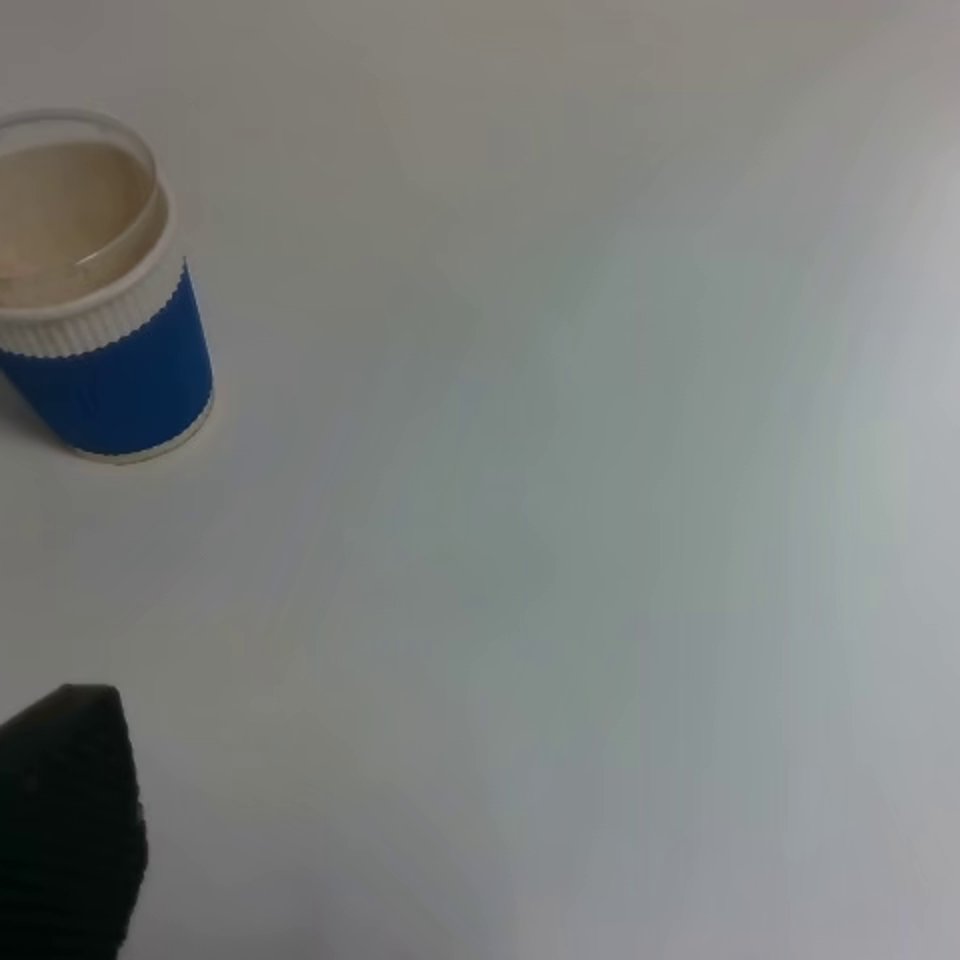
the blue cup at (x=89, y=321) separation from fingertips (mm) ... 291
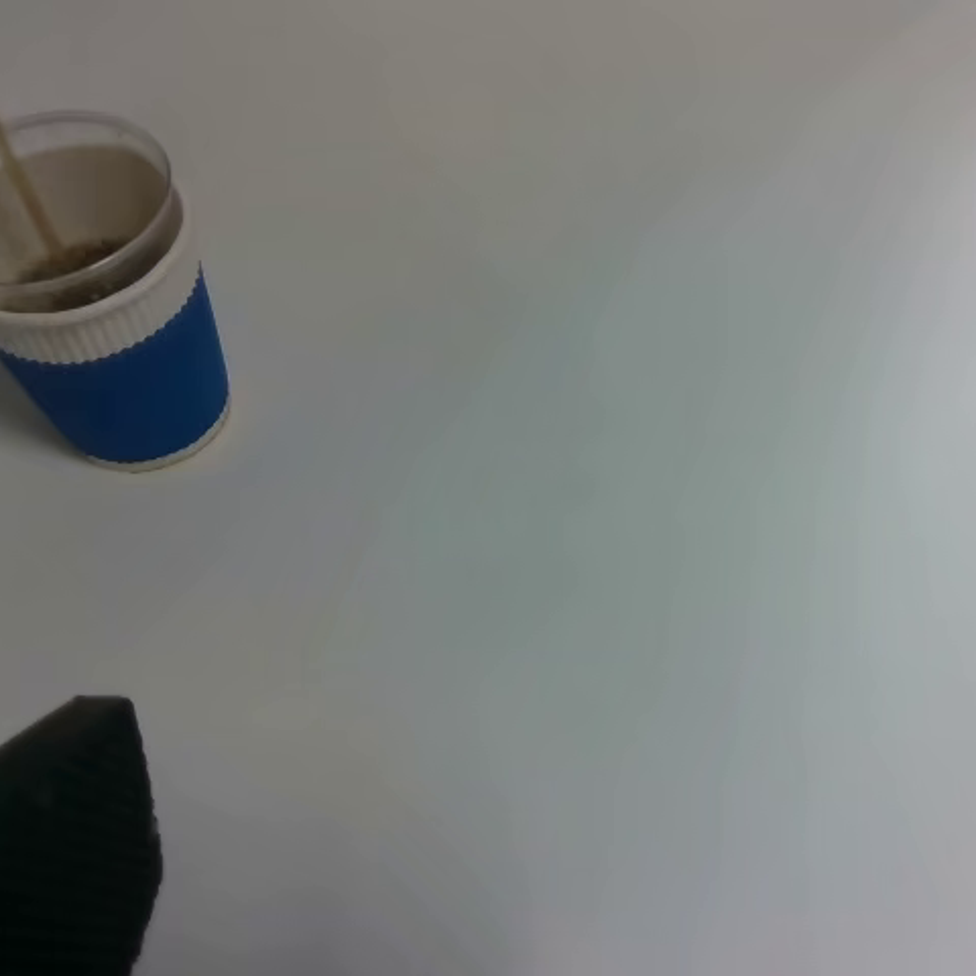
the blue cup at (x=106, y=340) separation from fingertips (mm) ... 294
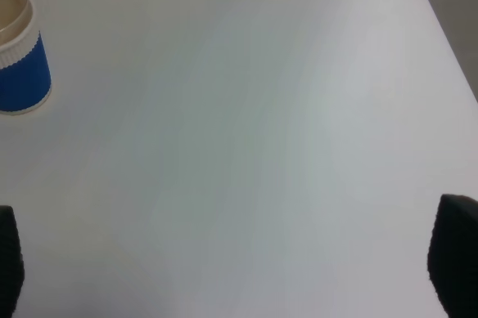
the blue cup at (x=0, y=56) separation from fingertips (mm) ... 290
